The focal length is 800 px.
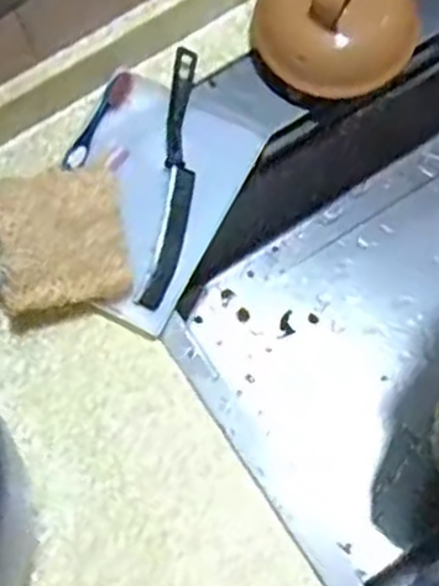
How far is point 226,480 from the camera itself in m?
0.574

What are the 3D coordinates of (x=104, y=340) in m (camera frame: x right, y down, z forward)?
(-0.088, 0.037, 0.608)

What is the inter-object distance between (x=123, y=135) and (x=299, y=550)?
353mm

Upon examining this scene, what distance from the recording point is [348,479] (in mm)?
780

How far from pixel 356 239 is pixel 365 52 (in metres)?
0.233

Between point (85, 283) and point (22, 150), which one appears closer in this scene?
point (85, 283)

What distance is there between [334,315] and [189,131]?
0.272 metres

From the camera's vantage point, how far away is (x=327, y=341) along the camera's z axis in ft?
2.693

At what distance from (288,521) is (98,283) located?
222 millimetres

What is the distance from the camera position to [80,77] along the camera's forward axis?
666 millimetres

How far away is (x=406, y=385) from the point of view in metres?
0.807

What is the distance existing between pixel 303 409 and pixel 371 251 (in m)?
0.184

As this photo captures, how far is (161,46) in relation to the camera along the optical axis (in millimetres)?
685

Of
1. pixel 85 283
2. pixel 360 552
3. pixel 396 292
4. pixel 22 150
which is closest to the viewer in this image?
pixel 85 283

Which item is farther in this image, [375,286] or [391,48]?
[375,286]

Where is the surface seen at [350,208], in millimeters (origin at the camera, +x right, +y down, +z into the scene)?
(140, -90, 855)

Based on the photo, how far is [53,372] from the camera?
0.605m

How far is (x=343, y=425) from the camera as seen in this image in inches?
31.40

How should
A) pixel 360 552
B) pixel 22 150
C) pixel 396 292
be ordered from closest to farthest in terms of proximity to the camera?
pixel 22 150 → pixel 360 552 → pixel 396 292

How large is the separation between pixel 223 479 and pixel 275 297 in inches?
11.58

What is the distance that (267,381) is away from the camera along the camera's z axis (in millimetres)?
807

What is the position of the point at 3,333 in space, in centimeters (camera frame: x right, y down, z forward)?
(-16.7, 3.1, 61.5)

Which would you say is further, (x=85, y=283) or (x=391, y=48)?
(x=391, y=48)
